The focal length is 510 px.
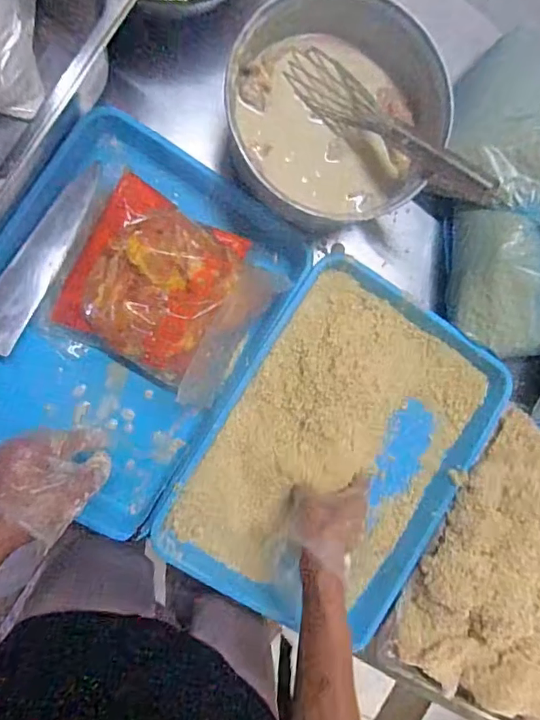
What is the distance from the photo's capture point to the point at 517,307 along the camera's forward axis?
607 mm

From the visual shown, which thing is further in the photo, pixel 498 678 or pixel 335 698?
pixel 498 678

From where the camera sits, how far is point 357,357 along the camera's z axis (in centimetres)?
60.6

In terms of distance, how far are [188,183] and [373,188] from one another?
8.51 inches

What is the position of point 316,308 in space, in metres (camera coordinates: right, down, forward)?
(0.055, -0.062, 0.612)

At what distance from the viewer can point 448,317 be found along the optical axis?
2.066 ft

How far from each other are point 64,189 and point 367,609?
60.9 cm

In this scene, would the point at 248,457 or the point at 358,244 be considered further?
the point at 358,244

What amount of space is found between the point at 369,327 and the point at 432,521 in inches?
10.18

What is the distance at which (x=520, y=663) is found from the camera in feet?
2.075

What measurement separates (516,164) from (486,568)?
1.510 ft

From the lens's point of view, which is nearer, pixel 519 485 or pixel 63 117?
pixel 63 117

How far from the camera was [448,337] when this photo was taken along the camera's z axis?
623 millimetres

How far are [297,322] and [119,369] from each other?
21.7 cm

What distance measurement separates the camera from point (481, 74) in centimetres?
60.7

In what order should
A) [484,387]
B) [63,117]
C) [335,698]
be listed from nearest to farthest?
[335,698] < [63,117] < [484,387]

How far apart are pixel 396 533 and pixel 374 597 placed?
3.23 inches

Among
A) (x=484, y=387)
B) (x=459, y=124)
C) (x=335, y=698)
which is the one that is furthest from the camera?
(x=484, y=387)

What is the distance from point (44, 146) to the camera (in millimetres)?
533

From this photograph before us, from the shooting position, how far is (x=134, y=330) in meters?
0.549

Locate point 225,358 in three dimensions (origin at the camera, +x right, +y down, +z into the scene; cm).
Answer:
(-5.3, -0.2, 60.0)

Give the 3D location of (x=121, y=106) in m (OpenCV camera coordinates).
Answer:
(-0.168, -0.287, 0.576)

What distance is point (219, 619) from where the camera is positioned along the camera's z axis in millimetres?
656
